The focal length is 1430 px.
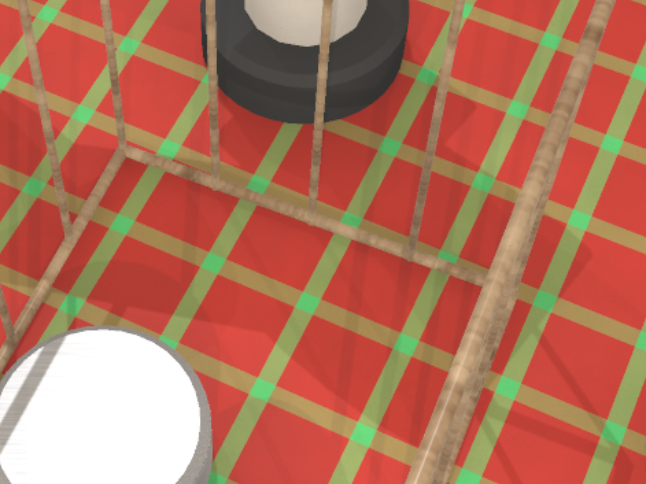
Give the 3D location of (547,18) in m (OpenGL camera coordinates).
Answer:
(0.106, 0.106, -0.683)

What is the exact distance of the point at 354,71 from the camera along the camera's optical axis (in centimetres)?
62.0

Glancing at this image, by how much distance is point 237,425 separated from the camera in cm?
56.8

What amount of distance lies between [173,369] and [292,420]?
5.8cm

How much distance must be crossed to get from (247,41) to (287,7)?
1.15 inches

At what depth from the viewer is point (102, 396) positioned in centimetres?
53.3

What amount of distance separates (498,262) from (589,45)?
0.077m

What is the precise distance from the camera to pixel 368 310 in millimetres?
598

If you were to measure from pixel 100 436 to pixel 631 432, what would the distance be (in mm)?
210

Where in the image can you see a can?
(100, 438)

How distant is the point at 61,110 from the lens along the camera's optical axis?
2.111 feet

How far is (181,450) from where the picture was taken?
20.63 inches

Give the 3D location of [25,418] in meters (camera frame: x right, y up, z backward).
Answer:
(-0.111, -0.066, -0.527)

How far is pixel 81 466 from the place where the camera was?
51.9 centimetres

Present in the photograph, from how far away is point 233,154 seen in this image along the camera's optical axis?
63.5cm
